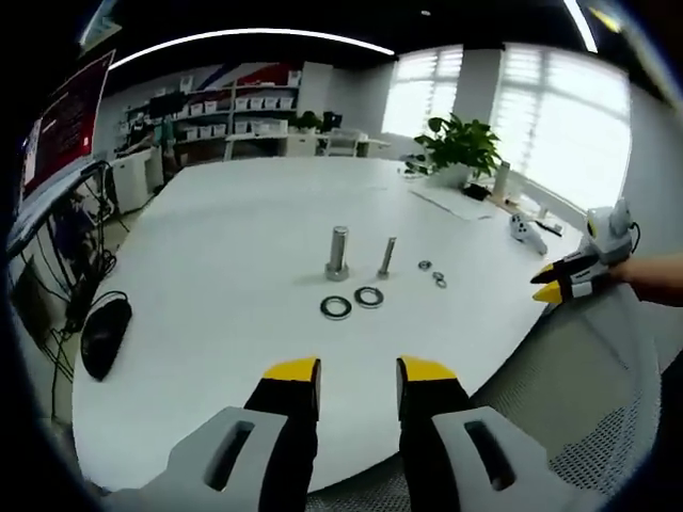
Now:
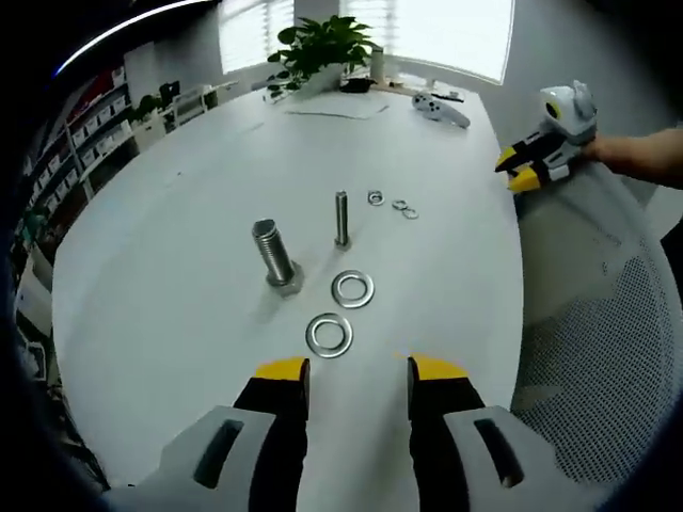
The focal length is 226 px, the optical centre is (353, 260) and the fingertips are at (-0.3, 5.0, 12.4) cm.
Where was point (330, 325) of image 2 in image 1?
[340, 304]
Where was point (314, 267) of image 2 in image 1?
[357, 276]
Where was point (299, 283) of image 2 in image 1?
[342, 277]
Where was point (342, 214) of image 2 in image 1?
[388, 252]
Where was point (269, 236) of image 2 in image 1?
[341, 233]
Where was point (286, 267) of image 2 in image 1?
[339, 260]
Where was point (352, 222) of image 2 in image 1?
[396, 266]
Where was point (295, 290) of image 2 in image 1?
[336, 279]
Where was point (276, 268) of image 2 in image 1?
[334, 256]
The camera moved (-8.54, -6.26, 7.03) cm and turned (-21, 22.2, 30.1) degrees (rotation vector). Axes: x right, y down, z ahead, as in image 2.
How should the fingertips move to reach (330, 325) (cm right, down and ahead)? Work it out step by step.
Same point in image 1: (340, 304)
Lens distortion: small
With the camera's turn undone = (340, 304) rotated by (21, -22.2, -30.1) degrees = (254, 248)
Parallax in y = 248 - 325 = -77 px
Pixels from centre = 248 - 260 = -12 px
Depth = (focal length × move down - pixels from centre × move ahead) / parallax = (226 × (-6.26) - (-12) × 7.03) / (-77) = (-1414.76 - (-84.36)) / (-77) = -1330.4 / (-77) = 17.3 cm
Right of the camera ≈ -1.8 cm
Down from the camera ≈ 5.2 cm
Offset = (right, down, depth) - fingertips = (-1.8, 5.2, 17.3) - (-0.3, 5.0, 12.4) = (-1.5, 0.2, 4.9) cm
Would closing now pinch that exact spot? no
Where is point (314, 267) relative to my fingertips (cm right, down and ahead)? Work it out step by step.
Same point in image 1: (357, 276)
Lens distortion: small
With the camera's turn undone = (357, 276) rotated by (21, -22.2, -30.1) degrees = (252, 213)
Parallax in x = 252 - 314 = -62 px
Pixels from centre = 252 - 353 = -101 px
Depth = (focal length × move right - pixels from centre × move ahead) / parallax = (226 × (-8.54) - (-101) × 7.03) / (-62) = (-1930.04 - (-710.03)) / (-62) = -1220.01 / (-62) = 19.7 cm
Right of the camera = (x - centre x) × depth / focal length = (314 - 353) × 19.7 / 226 = -3.4 cm
Down from the camera = (y - centre y) × depth / focal length = (267 - 260) × 19.7 / 226 = 0.6 cm
Offset = (right, down, depth) - fingertips = (-3.4, 0.6, 19.7) - (-0.3, 5.0, 12.4) = (-3.1, -4.4, 7.3) cm
Would closing now pinch that exact spot? no
